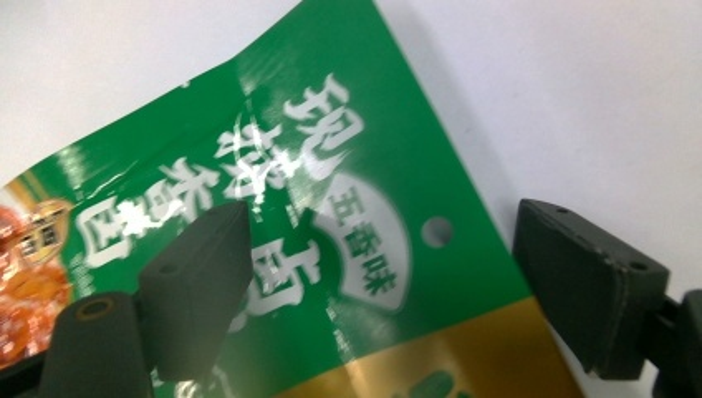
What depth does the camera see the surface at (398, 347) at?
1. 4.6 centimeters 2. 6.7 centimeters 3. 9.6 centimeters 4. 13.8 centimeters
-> 3.
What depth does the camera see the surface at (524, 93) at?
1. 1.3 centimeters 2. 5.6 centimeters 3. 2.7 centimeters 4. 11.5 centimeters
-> 4.
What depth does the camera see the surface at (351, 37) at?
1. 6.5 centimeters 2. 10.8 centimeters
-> 2.
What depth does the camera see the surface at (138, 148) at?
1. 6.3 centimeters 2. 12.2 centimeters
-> 2.
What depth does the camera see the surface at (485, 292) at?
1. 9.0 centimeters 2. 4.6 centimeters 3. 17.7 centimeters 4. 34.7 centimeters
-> 1.
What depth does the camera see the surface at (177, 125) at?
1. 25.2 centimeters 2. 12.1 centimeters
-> 2.
